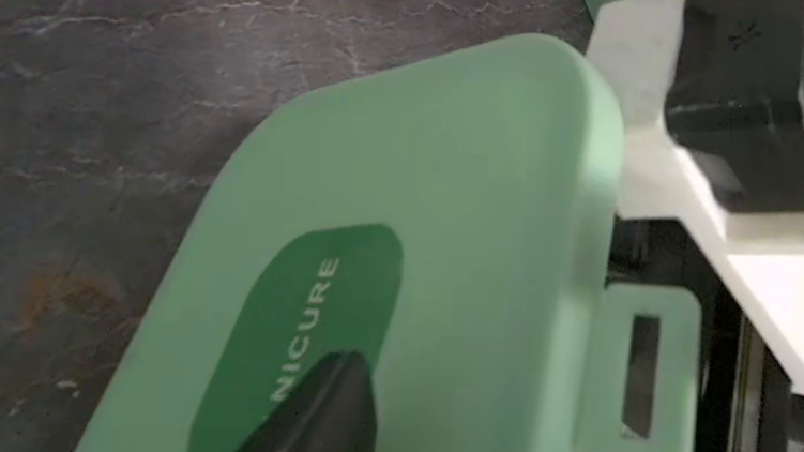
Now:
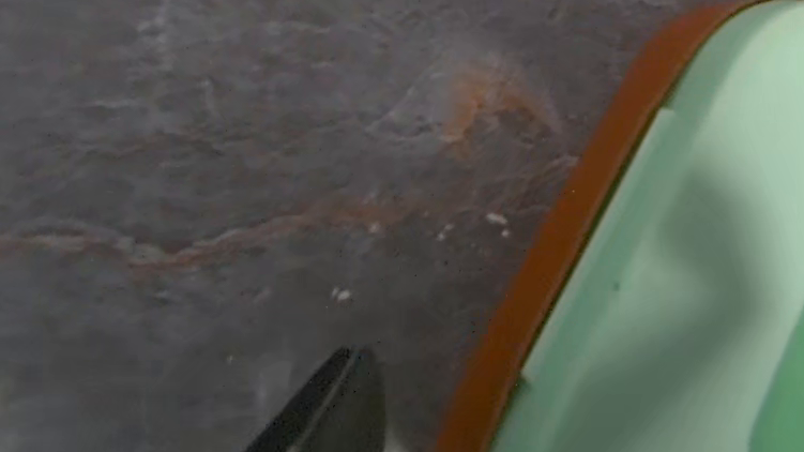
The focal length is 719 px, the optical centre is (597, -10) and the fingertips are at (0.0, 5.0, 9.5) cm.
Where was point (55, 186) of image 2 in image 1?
out of view
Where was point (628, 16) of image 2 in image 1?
[180, 198]
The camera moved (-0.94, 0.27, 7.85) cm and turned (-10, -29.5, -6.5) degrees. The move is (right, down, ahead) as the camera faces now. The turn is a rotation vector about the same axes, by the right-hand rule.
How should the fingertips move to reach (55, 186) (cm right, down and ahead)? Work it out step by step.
Same point in image 1: out of view, so can't triangulate
Depth by eye: about 9.4 cm
Right of the camera: about -7.1 cm
Down from the camera: about 2.4 cm
Offset = (right, down, depth) - fingertips = (-7.1, 2.4, 9.4) - (0.0, 5.0, 9.5) = (-7.1, -2.6, -0.1) cm
Between the fingers? no
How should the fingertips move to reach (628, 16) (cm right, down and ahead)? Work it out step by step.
Same point in image 1: (180, 198)
Lens distortion: small
Without the rotation = (180, 198) rotated by (10, 29.5, 6.5) degrees = (584, 25)
Disparity in x = 584 - 628 = -44 px
Pixels from centre = 584 - 597 = -13 px
Depth = (focal length * move right - pixels from centre * move ahead) / disparity = (719 * (-0.94) - (-13) * 7.85) / (-44) = (-675.86 - (-102.05)) / (-44) = -573.81 / (-44) = 13.0 cm
Right of the camera = (x - centre x) * depth / focal length = (628 - 597) * 13.0 / 719 = 0.6 cm
Down from the camera = (y - centre y) * depth / focal length = (16 - (-10)) * 13.0 / 719 = 0.5 cm
Offset = (right, down, depth) - fingertips = (0.6, 0.5, 13.0) - (0.0, 5.0, 9.5) = (0.6, -4.5, 3.5) cm
Between the fingers? no
